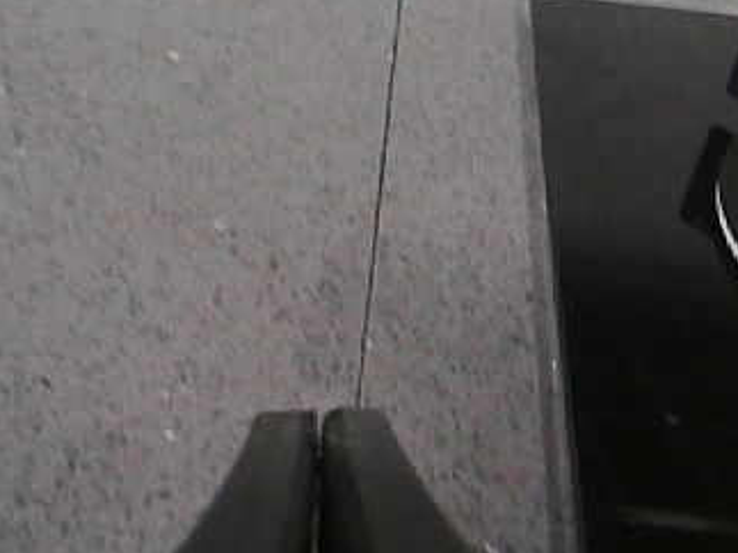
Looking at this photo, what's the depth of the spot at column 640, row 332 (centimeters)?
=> About 34.2 centimeters.
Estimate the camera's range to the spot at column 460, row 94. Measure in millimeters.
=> About 442 millimeters from the camera.
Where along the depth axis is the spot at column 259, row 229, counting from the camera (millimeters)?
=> About 368 millimeters.
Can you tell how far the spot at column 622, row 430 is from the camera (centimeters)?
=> Its depth is about 31.2 centimeters.
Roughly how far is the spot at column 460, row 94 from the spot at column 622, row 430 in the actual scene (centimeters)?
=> I'd say 17.5 centimeters.
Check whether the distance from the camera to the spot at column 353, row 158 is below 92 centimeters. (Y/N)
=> Y
